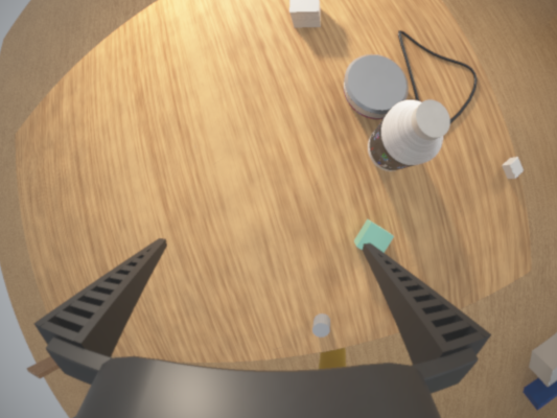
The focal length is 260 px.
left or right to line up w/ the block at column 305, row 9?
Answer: It's right for the block at column 305, row 9.
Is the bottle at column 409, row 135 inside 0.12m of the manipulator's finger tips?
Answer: no
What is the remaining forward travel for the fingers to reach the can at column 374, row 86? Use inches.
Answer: Something like 8in.
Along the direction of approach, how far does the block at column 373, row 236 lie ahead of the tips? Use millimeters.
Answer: 148mm in the pointing direction.
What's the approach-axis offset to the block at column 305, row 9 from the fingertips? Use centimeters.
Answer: 25cm forward.
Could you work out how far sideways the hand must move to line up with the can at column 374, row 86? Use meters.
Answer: 0.13m right or so.
